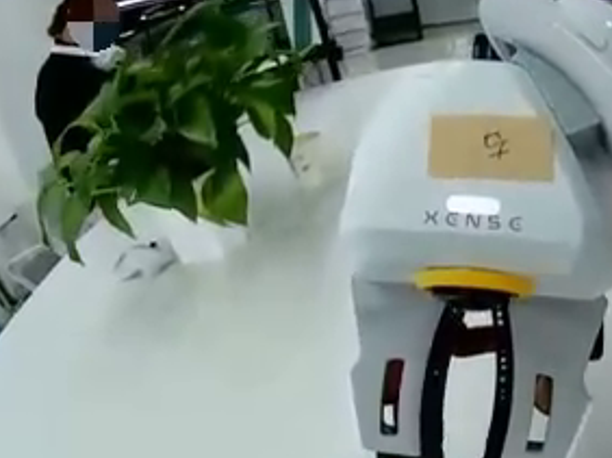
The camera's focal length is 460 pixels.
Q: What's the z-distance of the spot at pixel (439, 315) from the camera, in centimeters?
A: approx. 14.4 cm
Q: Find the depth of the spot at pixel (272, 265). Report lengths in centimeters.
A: approx. 58.6 cm
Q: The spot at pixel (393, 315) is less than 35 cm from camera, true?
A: yep
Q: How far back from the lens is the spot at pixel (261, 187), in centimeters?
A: approx. 86.5 cm
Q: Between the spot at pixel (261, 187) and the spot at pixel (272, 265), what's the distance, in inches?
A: approx. 12.1 in
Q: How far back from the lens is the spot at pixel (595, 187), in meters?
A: approx. 0.094 m
